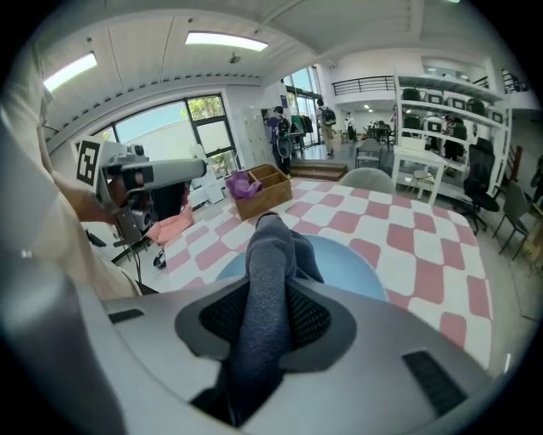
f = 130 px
The z-distance from the camera to the point at (x=194, y=110) is 2.3 m.
The range from the camera to the point at (x=250, y=144) is 2.9 m.
The point at (x=175, y=140) appears at a camera distance of 2.3 m.
From the point at (x=194, y=110) to the point at (x=224, y=115) it is 0.8 m.
The distance between the camera and the point at (x=224, y=115) comes out to 2.8 m.
The point at (x=249, y=159) lies at roughly 3.2 m from the camera.
For the point at (x=280, y=277) versus the point at (x=198, y=186), the deeper object is the point at (x=198, y=186).
